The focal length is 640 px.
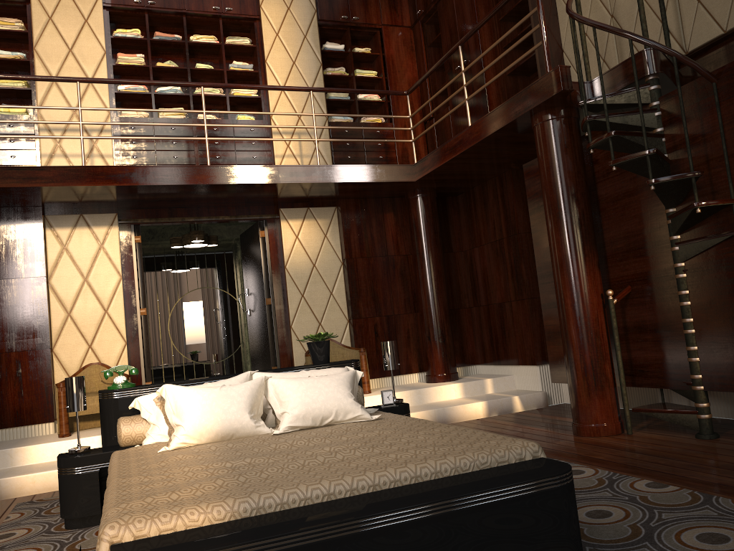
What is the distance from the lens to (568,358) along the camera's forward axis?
4.27 m

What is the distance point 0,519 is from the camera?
11.8 ft

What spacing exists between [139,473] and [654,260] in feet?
10.6

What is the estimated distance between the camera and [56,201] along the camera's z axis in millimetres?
5365

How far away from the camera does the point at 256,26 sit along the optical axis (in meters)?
6.56

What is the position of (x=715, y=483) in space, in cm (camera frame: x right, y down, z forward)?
(154, 92, 282)

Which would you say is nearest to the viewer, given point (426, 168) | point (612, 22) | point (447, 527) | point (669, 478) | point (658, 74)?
point (447, 527)

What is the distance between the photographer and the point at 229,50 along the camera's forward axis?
21.6 ft

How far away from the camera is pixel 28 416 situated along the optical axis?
17.1 feet

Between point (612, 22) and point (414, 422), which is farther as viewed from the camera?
point (612, 22)

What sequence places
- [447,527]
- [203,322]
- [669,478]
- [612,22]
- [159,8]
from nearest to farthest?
[447,527] → [669,478] → [612,22] → [159,8] → [203,322]

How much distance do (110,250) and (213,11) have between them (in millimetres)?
2631

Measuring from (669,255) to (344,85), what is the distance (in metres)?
4.33

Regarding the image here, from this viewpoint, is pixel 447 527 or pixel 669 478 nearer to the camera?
pixel 447 527

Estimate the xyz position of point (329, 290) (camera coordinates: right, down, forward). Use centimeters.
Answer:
(-38, 15, 638)

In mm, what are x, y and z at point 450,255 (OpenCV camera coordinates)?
(892, -218, 6793)

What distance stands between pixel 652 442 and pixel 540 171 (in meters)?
1.89

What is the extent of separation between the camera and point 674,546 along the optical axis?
2121 millimetres

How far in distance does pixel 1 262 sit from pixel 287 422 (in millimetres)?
3560

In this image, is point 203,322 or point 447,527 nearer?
point 447,527

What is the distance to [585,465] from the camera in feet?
11.1

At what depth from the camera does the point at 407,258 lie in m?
6.61

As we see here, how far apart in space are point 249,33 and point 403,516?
615 centimetres
